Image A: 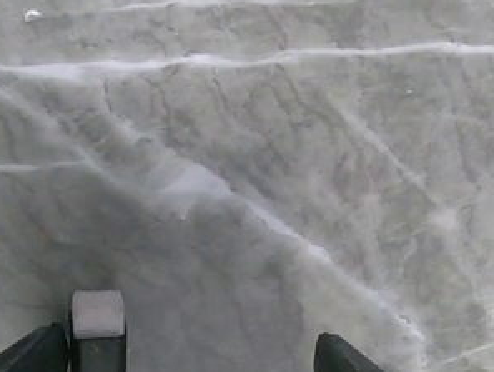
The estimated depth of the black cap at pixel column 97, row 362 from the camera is 14 cm.
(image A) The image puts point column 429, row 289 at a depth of 17 cm.
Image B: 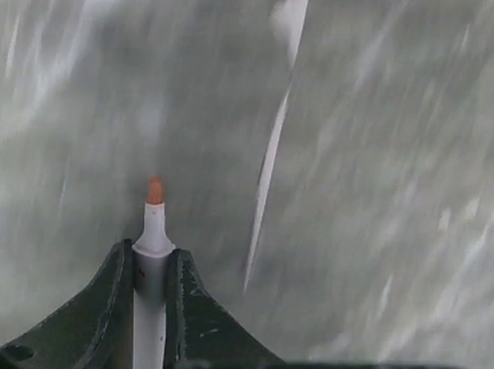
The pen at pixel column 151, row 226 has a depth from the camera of 14 cm.
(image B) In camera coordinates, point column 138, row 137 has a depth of 14 cm.
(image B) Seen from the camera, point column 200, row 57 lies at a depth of 14 cm.
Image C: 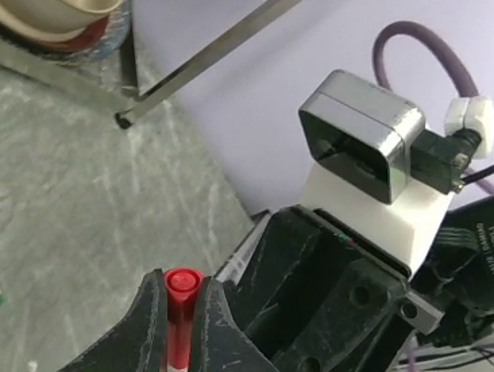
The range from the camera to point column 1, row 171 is 46 cm.
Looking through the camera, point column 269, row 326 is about 22 cm away.
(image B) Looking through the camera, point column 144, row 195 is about 15 cm away.
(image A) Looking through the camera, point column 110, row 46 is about 13 cm away.
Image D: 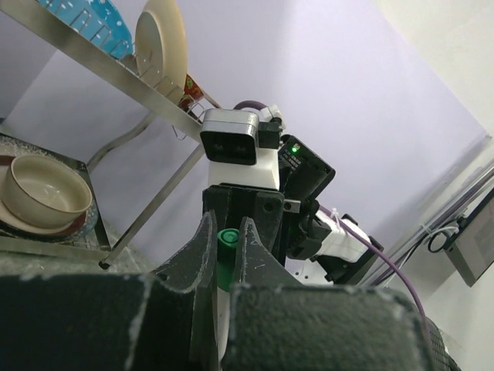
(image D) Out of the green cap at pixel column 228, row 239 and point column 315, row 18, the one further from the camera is point column 315, row 18.
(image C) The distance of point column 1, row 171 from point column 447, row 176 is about 39 cm.
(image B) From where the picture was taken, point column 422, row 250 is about 19 cm away.
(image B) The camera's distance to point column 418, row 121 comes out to 17 cm.
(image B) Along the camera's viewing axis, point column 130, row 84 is 14 cm out.
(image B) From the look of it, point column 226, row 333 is 9 cm from the camera.
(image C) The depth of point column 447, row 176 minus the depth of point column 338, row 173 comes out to -3 cm.
